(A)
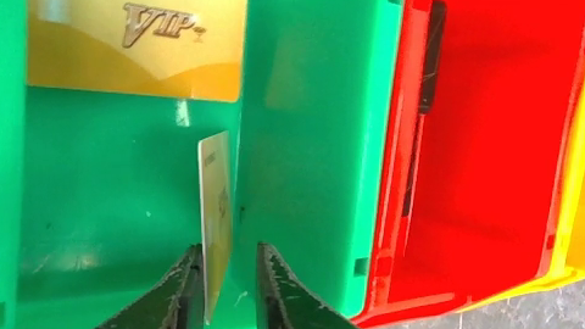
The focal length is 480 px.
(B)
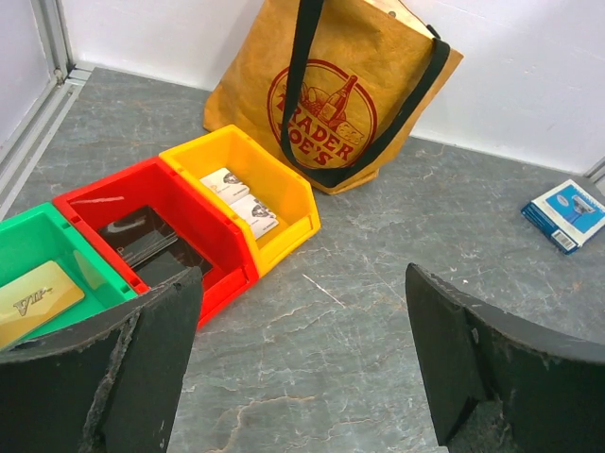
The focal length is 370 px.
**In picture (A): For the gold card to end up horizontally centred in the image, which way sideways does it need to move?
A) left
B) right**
B

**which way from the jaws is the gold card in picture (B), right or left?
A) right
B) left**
B

